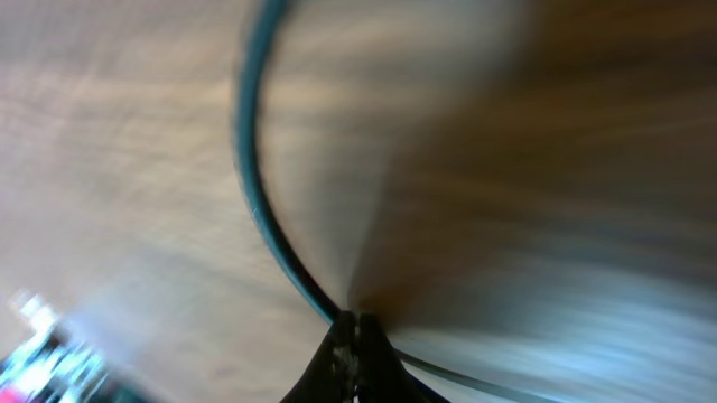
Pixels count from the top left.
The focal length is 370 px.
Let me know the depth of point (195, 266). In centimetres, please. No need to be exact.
13 cm
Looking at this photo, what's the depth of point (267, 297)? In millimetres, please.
120 mm
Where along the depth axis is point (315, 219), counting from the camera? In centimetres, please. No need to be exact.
8 cm
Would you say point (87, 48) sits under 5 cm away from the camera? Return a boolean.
false
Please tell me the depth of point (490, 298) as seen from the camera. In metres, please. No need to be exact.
0.07 m
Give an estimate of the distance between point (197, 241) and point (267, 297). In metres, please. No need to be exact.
0.03 m
